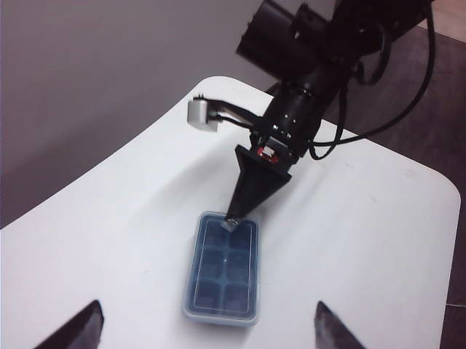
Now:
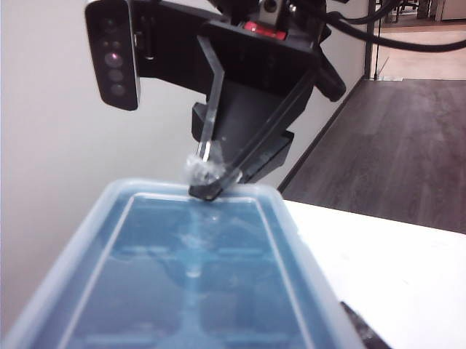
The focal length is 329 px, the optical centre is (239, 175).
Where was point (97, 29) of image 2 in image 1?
moved
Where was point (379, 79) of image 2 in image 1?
hidden
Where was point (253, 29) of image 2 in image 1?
moved
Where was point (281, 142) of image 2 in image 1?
moved
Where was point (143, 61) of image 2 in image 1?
moved
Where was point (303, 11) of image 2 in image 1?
moved
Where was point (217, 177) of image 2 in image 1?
moved
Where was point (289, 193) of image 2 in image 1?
hidden
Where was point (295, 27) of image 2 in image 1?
moved
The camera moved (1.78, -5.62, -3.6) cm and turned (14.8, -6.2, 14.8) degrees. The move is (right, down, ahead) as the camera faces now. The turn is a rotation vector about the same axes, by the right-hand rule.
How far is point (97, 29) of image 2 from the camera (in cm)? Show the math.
In image 1: it moved, so can't triangulate
Depth ~ 17.1 cm
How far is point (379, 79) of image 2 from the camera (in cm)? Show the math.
In image 1: hidden, so can't triangulate
Depth ~ 319.7 cm
